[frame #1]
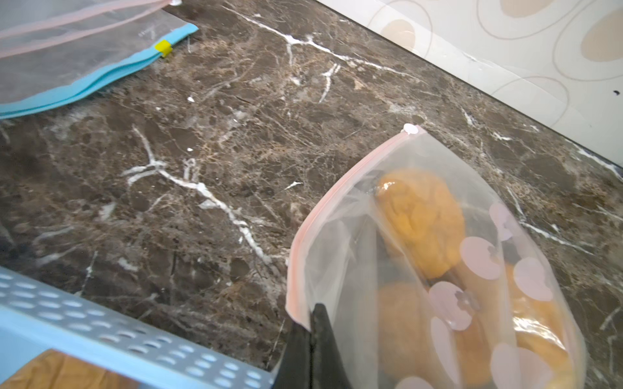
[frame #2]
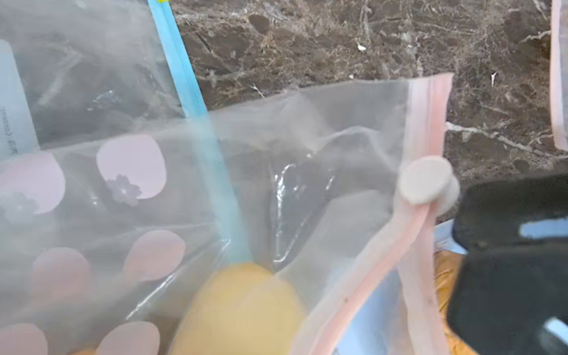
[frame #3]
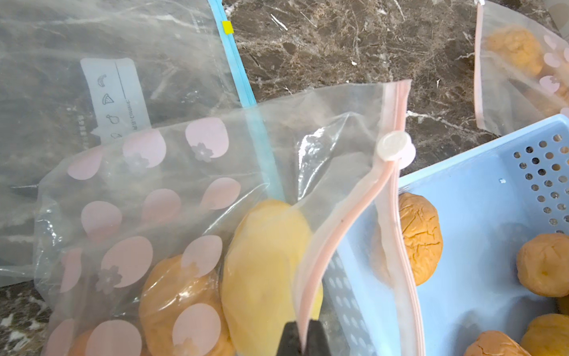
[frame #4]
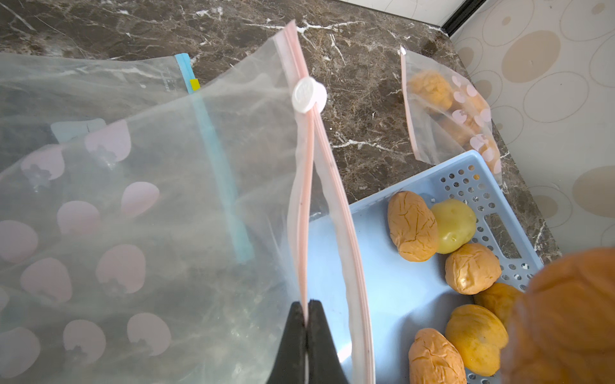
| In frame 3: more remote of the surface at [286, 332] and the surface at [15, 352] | the surface at [15, 352] |
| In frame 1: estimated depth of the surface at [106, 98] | 0.209 meters |
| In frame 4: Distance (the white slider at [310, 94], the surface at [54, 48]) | 0.314 meters |
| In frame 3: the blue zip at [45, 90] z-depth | 0.237 meters |
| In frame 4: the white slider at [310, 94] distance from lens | 0.102 meters |
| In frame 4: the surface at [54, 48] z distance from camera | 0.229 meters |
